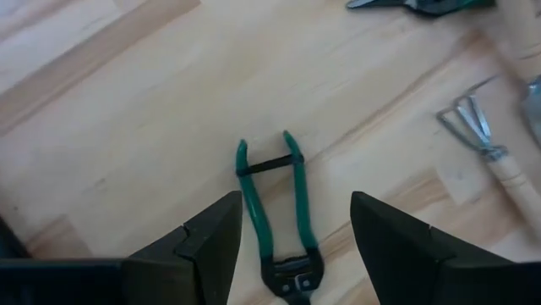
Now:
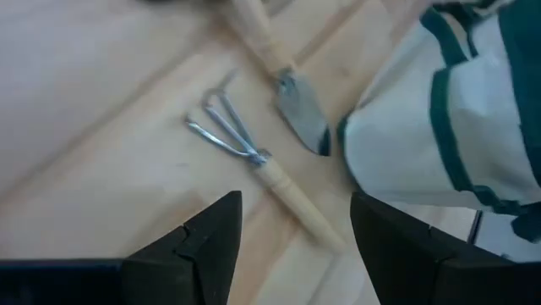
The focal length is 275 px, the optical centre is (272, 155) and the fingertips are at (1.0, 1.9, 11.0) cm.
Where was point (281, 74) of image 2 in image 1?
[534, 80]
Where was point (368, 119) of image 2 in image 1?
out of view
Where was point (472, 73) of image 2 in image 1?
out of view
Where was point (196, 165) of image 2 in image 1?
[439, 152]
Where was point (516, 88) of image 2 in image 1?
out of view
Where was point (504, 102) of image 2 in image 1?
out of view
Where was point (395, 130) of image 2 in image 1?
out of view
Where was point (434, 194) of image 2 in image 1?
out of view
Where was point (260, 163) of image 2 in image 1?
[495, 158]
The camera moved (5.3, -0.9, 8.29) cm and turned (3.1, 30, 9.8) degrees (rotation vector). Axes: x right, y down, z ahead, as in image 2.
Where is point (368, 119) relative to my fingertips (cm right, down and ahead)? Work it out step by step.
In image 1: out of view, so can't triangulate
Depth ≈ 21.2 cm
Right of the camera = (x - centre x) · depth / focal length = (368 - 272) · 21.2 / 275 = 7.4 cm
Down from the camera = (y - centre y) · depth / focal length = (119 - 155) · 21.2 / 275 = -2.8 cm
Offset = (right, down, depth) - fingertips = (7.4, -2.8, 21.2) - (1.0, 1.9, 11.0) = (6.4, -4.7, 10.2) cm
Is that point where the fingertips would close? no
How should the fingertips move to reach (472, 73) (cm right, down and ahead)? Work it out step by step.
In image 1: out of view, so can't triangulate
Depth ≈ 14.7 cm
Right of the camera = (x - centre x) · depth / focal length = (472 - 272) · 14.7 / 275 = 10.7 cm
Down from the camera = (y - centre y) · depth / focal length = (73 - 155) · 14.7 / 275 = -4.4 cm
Offset = (right, down, depth) - fingertips = (10.7, -4.4, 14.7) - (1.0, 1.9, 11.0) = (9.7, -6.3, 3.7) cm
Is that point where the fingertips would close? no
